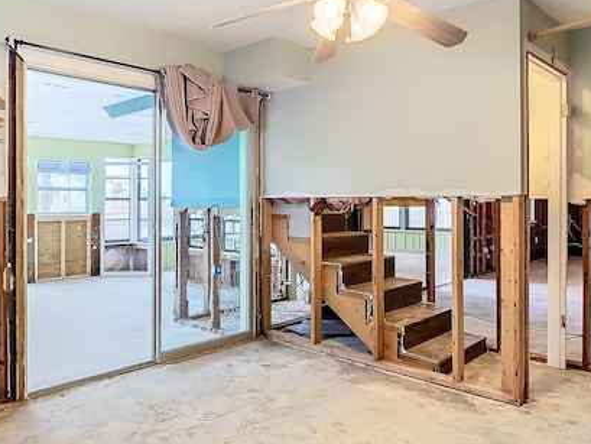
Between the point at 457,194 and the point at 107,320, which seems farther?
the point at 107,320

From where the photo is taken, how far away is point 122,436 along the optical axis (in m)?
2.65

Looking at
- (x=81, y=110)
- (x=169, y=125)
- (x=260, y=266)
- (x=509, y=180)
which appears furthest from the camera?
(x=81, y=110)

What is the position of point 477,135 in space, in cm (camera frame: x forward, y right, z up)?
(316, 120, 57)

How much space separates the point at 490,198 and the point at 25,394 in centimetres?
325

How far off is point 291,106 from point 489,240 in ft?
20.7

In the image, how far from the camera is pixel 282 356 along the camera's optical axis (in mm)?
4003

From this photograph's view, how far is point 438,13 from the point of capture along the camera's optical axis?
130 inches

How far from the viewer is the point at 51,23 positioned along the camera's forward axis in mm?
3230

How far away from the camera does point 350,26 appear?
2.34 m

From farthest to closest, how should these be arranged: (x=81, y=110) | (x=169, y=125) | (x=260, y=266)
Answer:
(x=81, y=110) > (x=260, y=266) > (x=169, y=125)

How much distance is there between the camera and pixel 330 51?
8.78 feet

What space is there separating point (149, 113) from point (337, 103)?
3.60 metres

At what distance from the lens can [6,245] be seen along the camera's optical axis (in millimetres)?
3081

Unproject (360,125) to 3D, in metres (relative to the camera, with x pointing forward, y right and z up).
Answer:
(3.83, 0.52, 0.77)

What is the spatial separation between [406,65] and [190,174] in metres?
2.44

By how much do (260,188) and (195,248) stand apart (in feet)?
10.5

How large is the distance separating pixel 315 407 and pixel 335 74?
2565 millimetres

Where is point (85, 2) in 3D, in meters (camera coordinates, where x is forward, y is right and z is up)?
(3.18, -1.37, 1.44)

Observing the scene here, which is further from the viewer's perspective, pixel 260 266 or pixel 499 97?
pixel 260 266

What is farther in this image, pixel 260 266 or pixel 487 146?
pixel 260 266

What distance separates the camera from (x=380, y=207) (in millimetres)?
3761

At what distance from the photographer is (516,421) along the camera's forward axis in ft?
9.03
